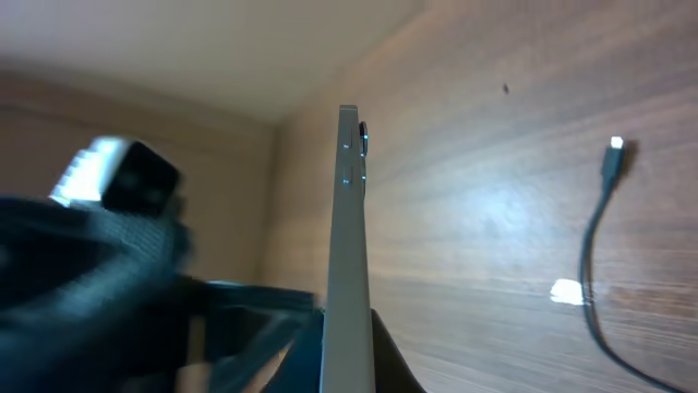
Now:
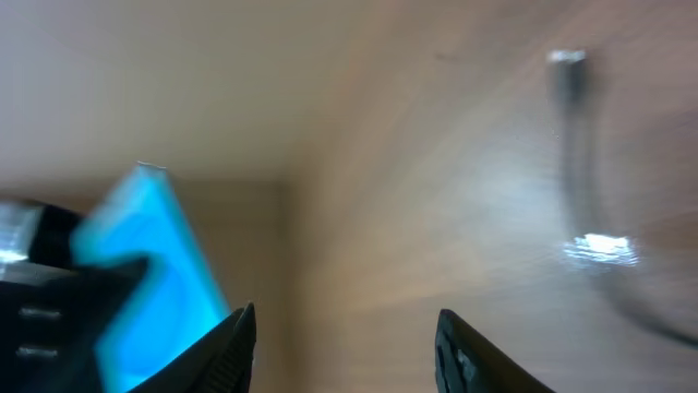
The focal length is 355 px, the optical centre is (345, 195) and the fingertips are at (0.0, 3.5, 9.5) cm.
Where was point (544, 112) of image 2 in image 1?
[575, 173]
